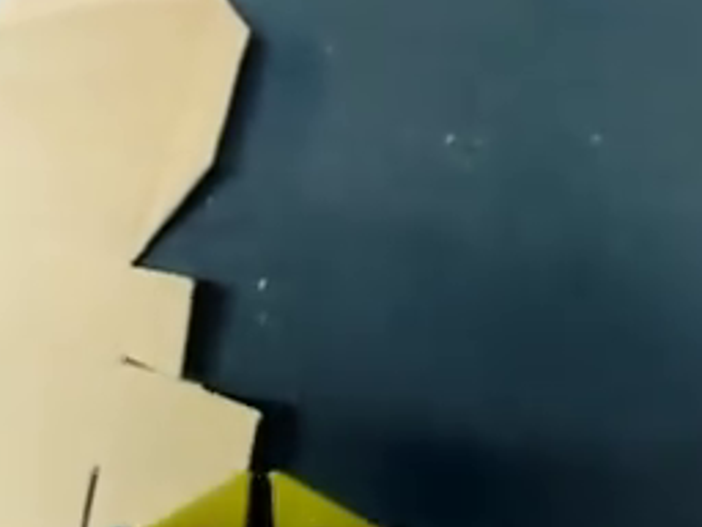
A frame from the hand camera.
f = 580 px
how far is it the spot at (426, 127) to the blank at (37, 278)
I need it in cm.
18.5cm
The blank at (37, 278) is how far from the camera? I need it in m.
0.238m
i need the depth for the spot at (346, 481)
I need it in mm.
180mm
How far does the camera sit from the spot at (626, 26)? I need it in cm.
18.9cm
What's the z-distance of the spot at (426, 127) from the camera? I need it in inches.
8.0in
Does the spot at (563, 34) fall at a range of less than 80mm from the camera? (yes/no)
no
